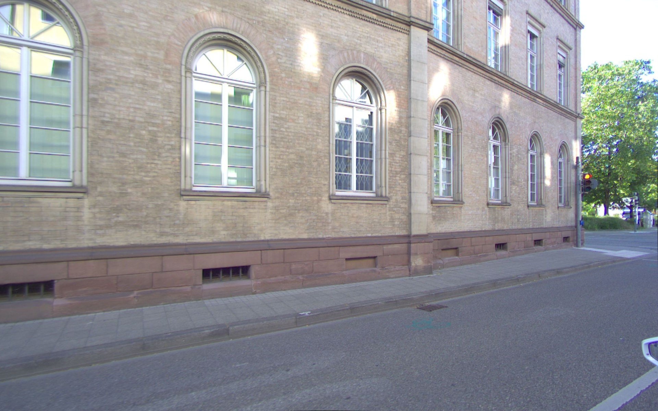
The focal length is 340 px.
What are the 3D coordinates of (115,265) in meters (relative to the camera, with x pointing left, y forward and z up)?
(3.34, 5.22, -0.85)

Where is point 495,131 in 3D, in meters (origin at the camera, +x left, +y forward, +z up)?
(-5.81, 11.94, 2.61)

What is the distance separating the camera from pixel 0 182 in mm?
4782

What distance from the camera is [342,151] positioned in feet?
25.8

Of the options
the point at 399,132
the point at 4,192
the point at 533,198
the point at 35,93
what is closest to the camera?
the point at 4,192

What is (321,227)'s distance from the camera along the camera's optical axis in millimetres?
7071

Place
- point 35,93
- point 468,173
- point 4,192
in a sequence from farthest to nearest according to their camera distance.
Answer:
point 468,173
point 35,93
point 4,192

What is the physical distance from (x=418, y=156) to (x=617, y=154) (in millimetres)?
37463

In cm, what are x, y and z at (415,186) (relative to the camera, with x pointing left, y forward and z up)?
(-206, 825, 51)

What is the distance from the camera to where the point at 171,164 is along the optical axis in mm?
5688

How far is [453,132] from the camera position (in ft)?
32.9

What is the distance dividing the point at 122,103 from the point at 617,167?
4428 centimetres

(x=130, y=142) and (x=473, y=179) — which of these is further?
(x=473, y=179)

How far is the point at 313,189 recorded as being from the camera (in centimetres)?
695

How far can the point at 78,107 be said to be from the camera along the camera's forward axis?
5.06 m

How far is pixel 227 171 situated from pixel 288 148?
1.33m

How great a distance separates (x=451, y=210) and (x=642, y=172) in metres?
41.7

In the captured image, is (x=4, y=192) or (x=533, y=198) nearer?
(x=4, y=192)

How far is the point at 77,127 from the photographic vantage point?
16.6ft

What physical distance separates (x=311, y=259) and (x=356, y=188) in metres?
3.10

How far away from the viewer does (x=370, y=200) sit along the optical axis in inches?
301

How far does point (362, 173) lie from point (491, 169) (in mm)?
6309
